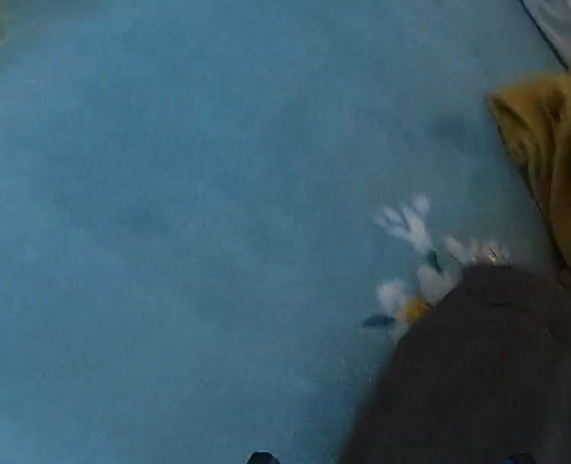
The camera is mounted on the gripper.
> Judging from the image, how far is the spot at pixel column 336, row 407 from the spot at pixel column 66, row 302 (centimetres)? Tell me briefly.
~12.4 cm
> How much distance separates the camera from the spot at pixel column 149, row 118 (centimetres)? Tell me briefly.
It's about 19.8 cm away.
> From where the camera is, is the spot at pixel column 66, row 302 the more distant one compared to the spot at pixel column 212, row 158? Answer yes or no.
no
> Give me the range from the camera to the blue floral blanket located at column 73, row 260. Give it in centimetres. Tell me briefly.
It's 17.4 cm away.
> What's the depth to the spot at pixel column 122, row 100 (centimetres)? Tell me briefly.
Looks like 19.5 cm.
